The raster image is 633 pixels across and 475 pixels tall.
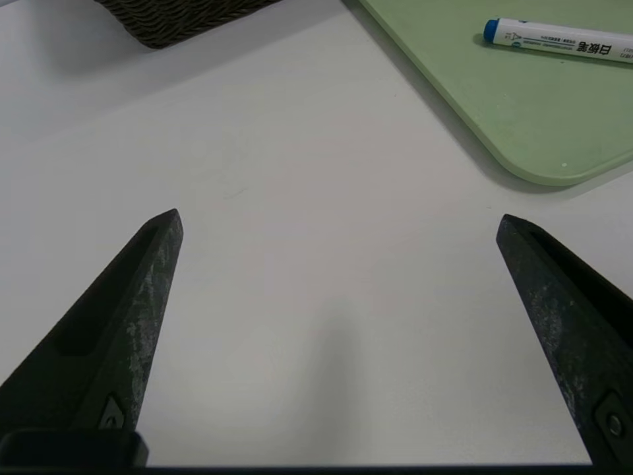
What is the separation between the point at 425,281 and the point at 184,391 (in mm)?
138

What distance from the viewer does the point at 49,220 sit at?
28.1 centimetres

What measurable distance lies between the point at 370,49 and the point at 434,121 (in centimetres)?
8.5

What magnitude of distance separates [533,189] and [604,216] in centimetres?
3.8

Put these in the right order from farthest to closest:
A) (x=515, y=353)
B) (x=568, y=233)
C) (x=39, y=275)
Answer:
(x=39, y=275)
(x=568, y=233)
(x=515, y=353)

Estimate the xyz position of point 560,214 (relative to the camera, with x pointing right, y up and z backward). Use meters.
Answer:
(0.134, 0.013, -0.236)

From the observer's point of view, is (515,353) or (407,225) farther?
(407,225)

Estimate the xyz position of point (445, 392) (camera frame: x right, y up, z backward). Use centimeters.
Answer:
(6.1, -7.3, -20.0)

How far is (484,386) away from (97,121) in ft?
1.04

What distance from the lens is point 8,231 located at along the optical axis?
280 mm

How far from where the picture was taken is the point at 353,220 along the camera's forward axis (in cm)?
25.1

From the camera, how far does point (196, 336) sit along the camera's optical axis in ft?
0.75

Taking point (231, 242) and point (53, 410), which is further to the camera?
point (231, 242)

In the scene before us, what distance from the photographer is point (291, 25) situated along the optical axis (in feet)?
1.14

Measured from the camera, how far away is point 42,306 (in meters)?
0.25

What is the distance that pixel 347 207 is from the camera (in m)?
0.26

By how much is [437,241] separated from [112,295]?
0.19 meters

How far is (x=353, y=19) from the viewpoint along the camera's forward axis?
34.0 centimetres

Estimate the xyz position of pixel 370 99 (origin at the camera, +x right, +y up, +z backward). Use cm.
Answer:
(3.8, 9.6, -29.6)

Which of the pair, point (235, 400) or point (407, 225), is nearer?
point (235, 400)

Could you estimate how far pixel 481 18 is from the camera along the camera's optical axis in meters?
0.32

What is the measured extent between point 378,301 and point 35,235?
228 mm

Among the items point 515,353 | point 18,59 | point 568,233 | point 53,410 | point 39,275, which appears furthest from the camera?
point 18,59
